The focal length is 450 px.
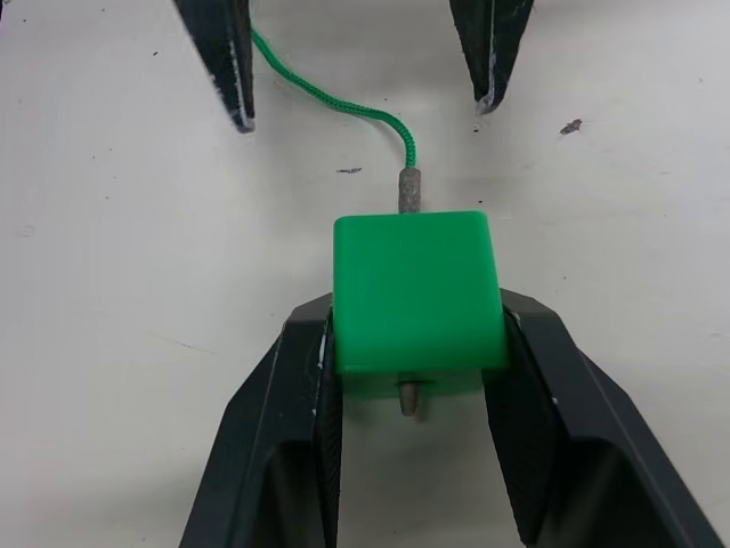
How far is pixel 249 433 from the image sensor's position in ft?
0.202

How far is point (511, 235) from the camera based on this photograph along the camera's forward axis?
10.8 cm

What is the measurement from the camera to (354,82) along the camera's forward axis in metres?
0.129

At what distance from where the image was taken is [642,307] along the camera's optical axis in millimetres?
100

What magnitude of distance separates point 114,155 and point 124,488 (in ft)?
0.282

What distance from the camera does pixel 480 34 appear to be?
87 mm

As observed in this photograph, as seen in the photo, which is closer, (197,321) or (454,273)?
(454,273)

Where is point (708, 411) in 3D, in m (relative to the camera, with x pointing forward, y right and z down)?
(0.091, 0.071, 0.029)

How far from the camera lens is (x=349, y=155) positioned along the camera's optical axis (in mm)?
120

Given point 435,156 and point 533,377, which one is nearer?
point 533,377

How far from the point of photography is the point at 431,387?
0.274 ft

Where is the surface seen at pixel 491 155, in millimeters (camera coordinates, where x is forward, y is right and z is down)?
(117, 33, -30)

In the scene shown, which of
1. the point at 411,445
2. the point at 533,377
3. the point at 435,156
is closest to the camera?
the point at 533,377

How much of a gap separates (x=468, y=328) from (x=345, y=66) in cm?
9.4

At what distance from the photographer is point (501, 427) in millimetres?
76

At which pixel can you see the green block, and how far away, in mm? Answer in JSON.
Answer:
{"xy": [416, 291], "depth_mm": 74}

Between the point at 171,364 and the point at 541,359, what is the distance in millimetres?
77

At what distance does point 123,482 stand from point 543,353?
0.086 m
